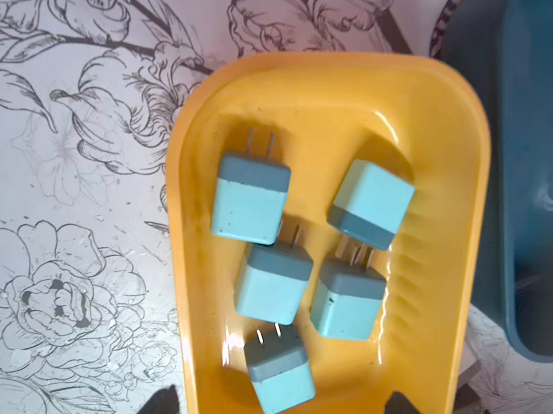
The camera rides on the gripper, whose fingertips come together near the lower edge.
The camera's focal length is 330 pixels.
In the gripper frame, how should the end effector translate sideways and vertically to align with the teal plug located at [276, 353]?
left by 0.6 centimetres and down by 8.4 centimetres
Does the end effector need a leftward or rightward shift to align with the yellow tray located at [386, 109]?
right
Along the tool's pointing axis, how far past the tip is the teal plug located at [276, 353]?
approximately 9.9 centimetres
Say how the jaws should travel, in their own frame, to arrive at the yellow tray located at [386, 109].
right by 6.8 centimetres, up by 5.4 centimetres and forward by 16.4 centimetres
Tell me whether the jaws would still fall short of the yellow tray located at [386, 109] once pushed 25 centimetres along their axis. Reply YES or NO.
NO
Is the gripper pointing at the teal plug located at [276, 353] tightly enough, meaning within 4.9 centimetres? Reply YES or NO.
NO
